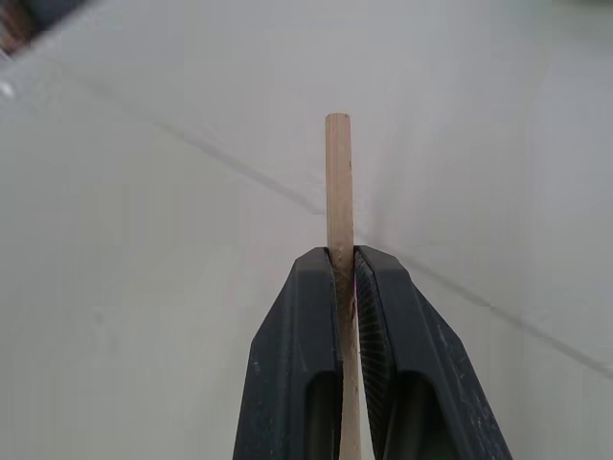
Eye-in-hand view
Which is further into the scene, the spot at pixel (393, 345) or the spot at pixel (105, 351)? spot at pixel (105, 351)
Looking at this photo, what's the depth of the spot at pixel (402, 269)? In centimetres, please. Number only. 7.8
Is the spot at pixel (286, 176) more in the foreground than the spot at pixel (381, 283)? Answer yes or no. No
